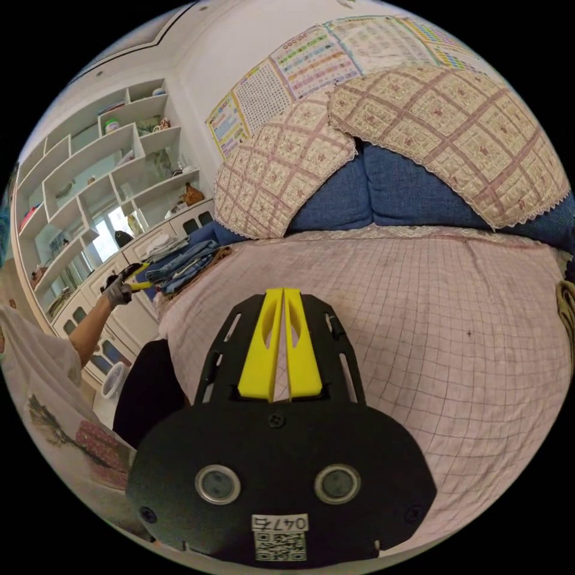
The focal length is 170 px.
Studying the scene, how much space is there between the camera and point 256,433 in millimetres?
41

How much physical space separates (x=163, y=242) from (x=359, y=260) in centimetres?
123.8

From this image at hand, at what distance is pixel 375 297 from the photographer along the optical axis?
0.282m

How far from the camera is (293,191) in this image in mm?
622

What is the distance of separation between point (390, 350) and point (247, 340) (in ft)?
0.682

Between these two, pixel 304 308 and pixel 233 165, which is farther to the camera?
pixel 233 165

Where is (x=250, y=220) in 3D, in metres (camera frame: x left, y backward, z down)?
(0.195, -0.847, -0.380)

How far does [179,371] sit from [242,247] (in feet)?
2.379

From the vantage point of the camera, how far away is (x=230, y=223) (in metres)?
0.966

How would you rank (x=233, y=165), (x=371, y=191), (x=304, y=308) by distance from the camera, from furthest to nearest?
(x=233, y=165)
(x=371, y=191)
(x=304, y=308)

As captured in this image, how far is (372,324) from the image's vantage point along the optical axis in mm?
243

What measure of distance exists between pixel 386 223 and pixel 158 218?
7.275 ft

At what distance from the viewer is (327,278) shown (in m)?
0.385

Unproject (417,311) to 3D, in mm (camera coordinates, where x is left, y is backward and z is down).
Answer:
(-207, -219, 30)

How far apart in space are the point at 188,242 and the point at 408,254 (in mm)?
1298

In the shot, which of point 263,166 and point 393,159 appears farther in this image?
point 263,166

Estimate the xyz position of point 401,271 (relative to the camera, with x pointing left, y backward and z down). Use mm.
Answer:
(-237, -302, -43)

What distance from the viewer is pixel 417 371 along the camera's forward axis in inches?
6.23

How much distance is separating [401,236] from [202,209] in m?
1.754

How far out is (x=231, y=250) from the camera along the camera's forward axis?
0.927 meters

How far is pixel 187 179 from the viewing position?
1.469 m

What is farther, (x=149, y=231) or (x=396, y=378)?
(x=149, y=231)

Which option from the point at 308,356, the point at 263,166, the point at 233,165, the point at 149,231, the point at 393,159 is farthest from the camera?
the point at 149,231
